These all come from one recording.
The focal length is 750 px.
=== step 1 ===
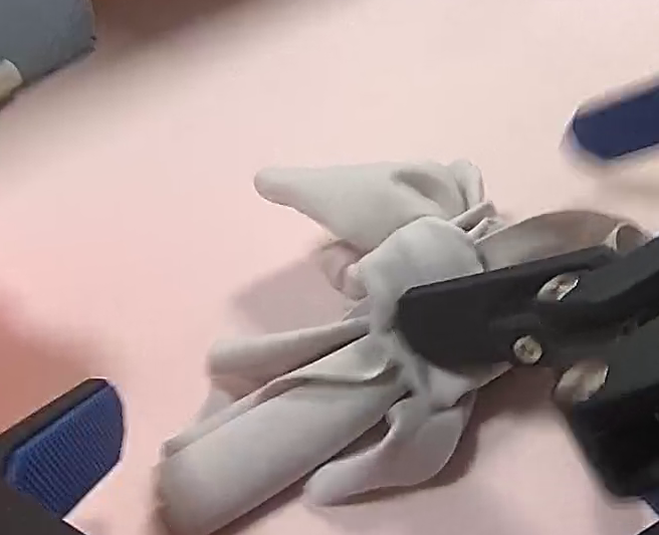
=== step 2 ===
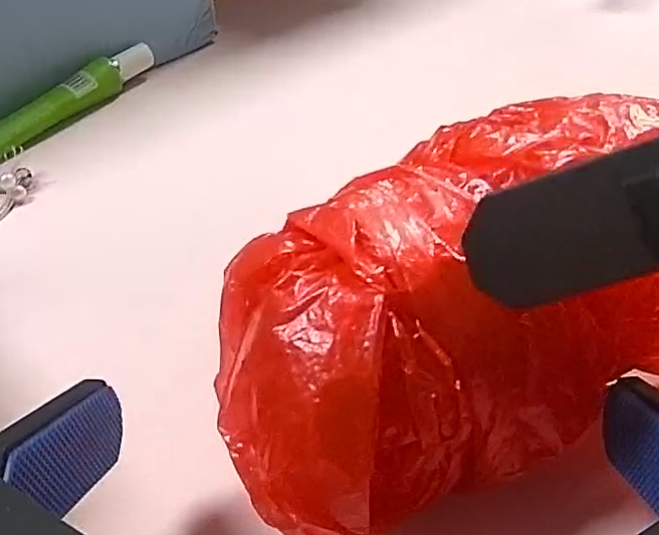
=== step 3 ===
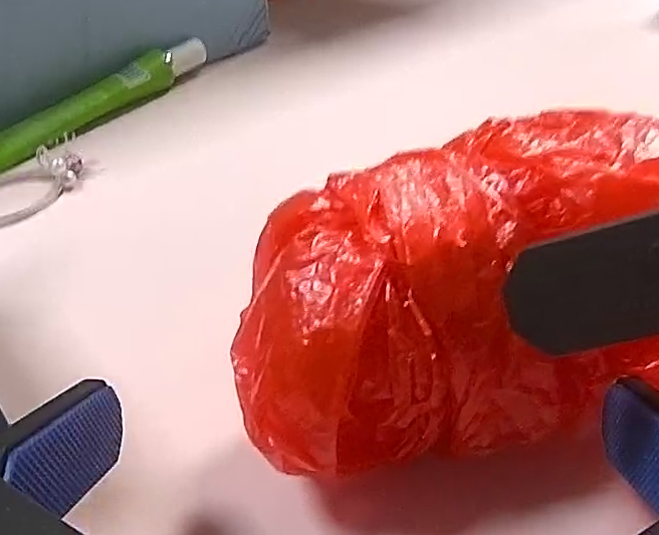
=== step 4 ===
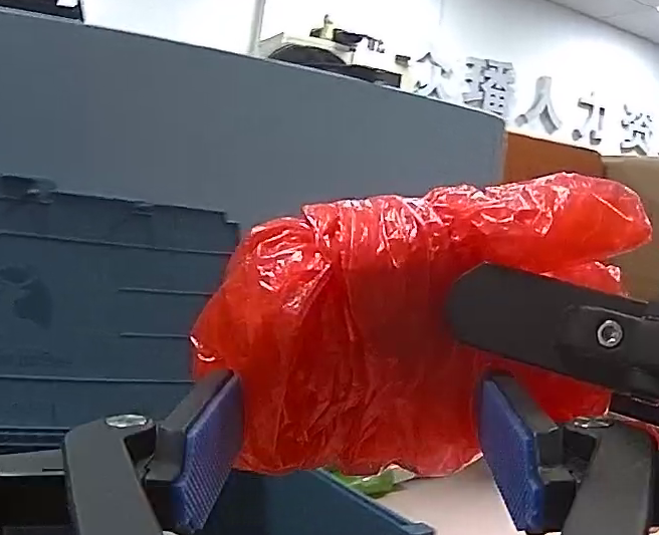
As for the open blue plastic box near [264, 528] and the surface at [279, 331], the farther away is the open blue plastic box near [264, 528].
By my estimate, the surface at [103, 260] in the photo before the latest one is 265 mm from the camera.
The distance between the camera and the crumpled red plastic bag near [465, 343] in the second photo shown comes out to 122 mm.
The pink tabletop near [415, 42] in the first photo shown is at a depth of 321 mm.
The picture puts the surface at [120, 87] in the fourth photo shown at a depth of 402 mm.
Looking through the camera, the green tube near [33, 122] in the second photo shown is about 359 mm away.
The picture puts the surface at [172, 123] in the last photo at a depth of 418 mm.
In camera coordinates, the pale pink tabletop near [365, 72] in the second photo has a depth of 368 mm.
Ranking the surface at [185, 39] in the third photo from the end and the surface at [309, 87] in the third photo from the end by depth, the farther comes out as the surface at [185, 39] in the third photo from the end.
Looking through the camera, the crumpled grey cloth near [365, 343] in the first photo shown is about 150 mm away.
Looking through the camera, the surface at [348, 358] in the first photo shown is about 149 mm away.
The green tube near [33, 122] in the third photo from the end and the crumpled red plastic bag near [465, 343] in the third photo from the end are 306 mm apart.
